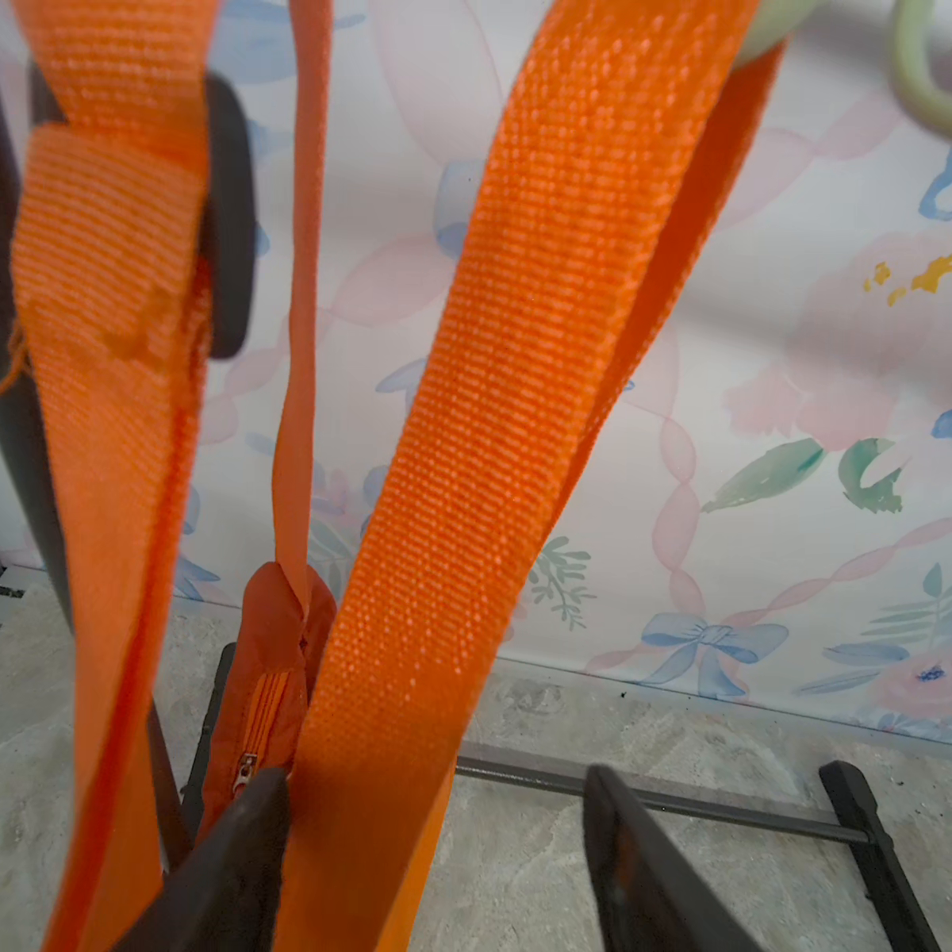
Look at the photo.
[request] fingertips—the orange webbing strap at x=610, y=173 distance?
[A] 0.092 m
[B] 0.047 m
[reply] A
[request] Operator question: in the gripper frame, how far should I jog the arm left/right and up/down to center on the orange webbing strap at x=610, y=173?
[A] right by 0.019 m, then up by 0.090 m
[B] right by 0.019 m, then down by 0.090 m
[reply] A
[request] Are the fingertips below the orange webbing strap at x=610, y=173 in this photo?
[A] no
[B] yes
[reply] B
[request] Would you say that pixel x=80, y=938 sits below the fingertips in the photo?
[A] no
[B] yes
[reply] B
